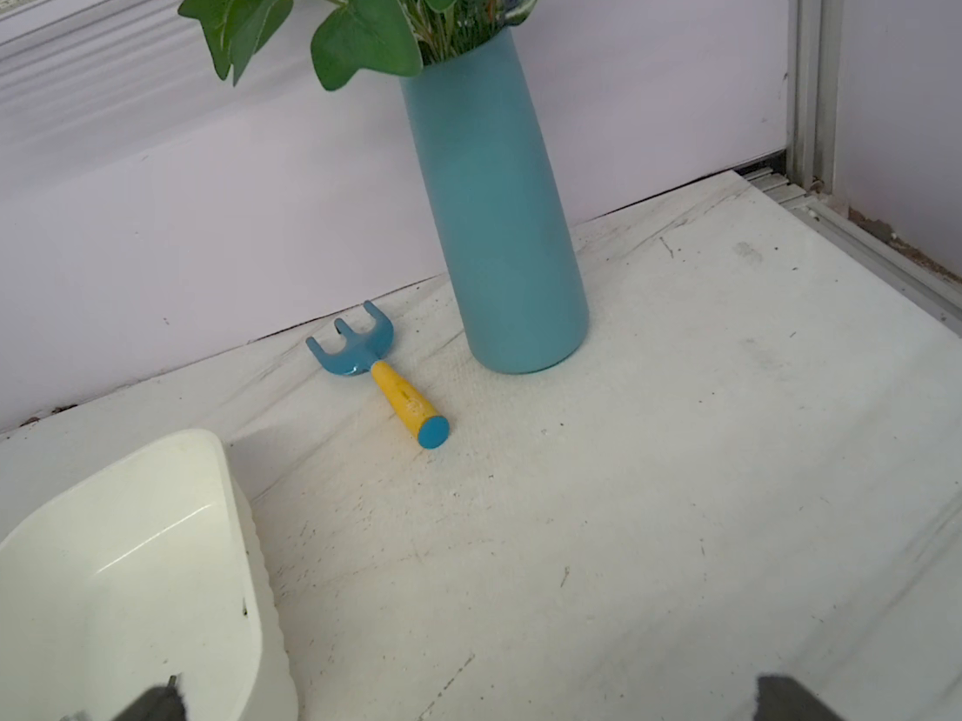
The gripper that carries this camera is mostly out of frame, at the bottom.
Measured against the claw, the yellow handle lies left.
